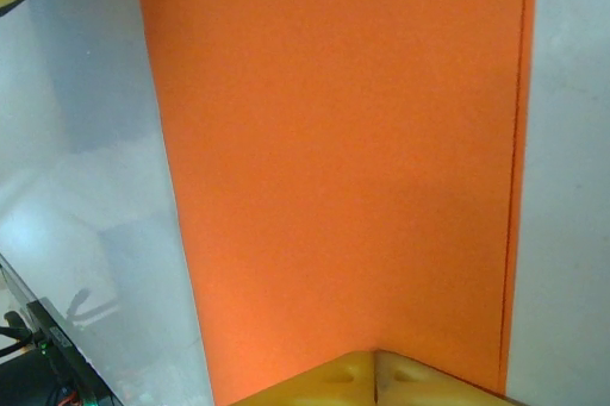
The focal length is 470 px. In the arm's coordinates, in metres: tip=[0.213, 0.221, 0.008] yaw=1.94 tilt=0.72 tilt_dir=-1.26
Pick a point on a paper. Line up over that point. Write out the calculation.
Paper: pixel (337, 137)
Where the gripper would land: (381, 372)
Gap right in the picture ≈ -0.010 m
Gap up in the picture ≈ 0.048 m
Picture right, in the arm's axes = (cos(yaw), sin(yaw)) = (cos(1.94), sin(1.94)) = (-0.361, 0.933)
Picture up, in the arm's axes = (-sin(yaw), cos(yaw)) = (-0.933, -0.361)
Move = gap right × picture right + gap up × picture up = -0.010 × (-0.361, 0.933) + 0.048 × (-0.933, -0.361) = (-0.041, -0.027) m
New position = tip + move = (0.213, 0.221) + (-0.041, -0.027) = (0.172, 0.194) m
Length of the move = √((-0.041)² + (-0.027)²) = 0.049 m
Lined up already (within 0.02 m)? 0.049 ≥ 0.02, so no
